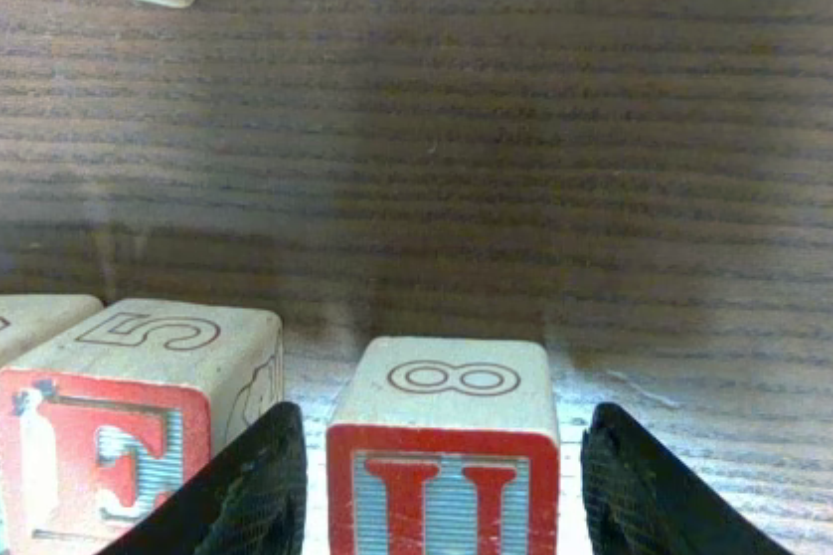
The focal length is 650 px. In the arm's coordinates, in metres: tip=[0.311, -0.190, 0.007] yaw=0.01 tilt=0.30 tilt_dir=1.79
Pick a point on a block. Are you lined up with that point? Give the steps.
Block: pixel (444, 440)
Where the gripper would land: (432, 442)
Error right in the picture ≈ 0.002 m
Error up in the picture ≈ 0.008 m
Picture right, in the arm's axes = (cos(yaw), sin(yaw)) = (cos(0.01), sin(0.01)) = (1.000, 0.010)
Picture up, in the arm's axes = (-sin(yaw), cos(yaw)) = (-0.010, 1.000)
Move = error right · picture right + error up · picture up = 0.002 · (1.000, 0.010) + 0.008 · (-0.010, 1.000) = (0.002, 0.008) m
New position = tip + move = (0.311, -0.190) + (0.002, 0.008) = (0.313, -0.182) m
Distance to move = √(0.002² + 0.008²) = 0.008 m
Lined up (within 0.02 m)? 0.008 < 0.02, so yes
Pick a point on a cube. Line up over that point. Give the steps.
Cube: pixel (126, 400)
Where the gripper would land: (432, 442)
Error right in the picture ≈ -0.040 m
Error up in the picture ≈ 0.010 m
Picture right, in the arm's axes = (cos(yaw), sin(yaw)) = (cos(0.01), sin(0.01)) = (1.000, 0.010)
Picture up, in the arm's axes = (-sin(yaw), cos(yaw)) = (-0.010, 1.000)
Move = error right · picture right + error up · picture up = -0.040 · (1.000, 0.010) + 0.010 · (-0.010, 1.000) = (-0.040, 0.010) m
New position = tip + move = (0.311, -0.190) + (-0.040, 0.010) = (0.271, -0.180) m
Distance to move = √((-0.040)² + 0.010²) = 0.041 m
Lined up before moving (within 0.02 m)? 0.041 ≥ 0.02, so no
